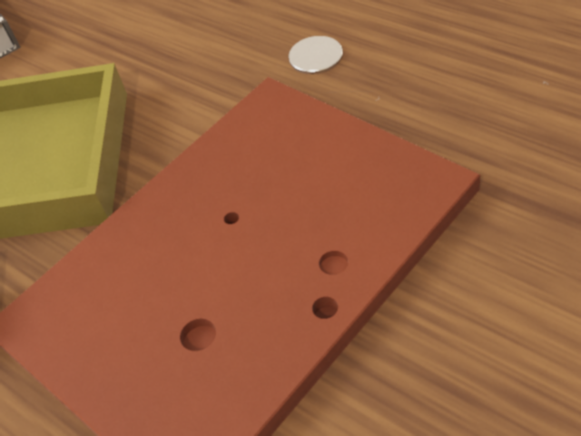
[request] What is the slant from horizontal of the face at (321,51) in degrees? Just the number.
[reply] 0
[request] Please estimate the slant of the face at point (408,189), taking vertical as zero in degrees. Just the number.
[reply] 90
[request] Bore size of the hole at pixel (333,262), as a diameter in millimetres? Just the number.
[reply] 10
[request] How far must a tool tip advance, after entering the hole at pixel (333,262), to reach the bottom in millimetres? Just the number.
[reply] 3
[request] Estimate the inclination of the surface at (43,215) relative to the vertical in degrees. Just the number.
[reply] 0
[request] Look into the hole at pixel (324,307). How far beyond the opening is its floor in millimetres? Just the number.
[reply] 6
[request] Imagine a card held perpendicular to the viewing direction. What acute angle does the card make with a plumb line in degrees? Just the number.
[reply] 50
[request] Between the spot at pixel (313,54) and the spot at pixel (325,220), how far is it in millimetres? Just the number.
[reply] 96
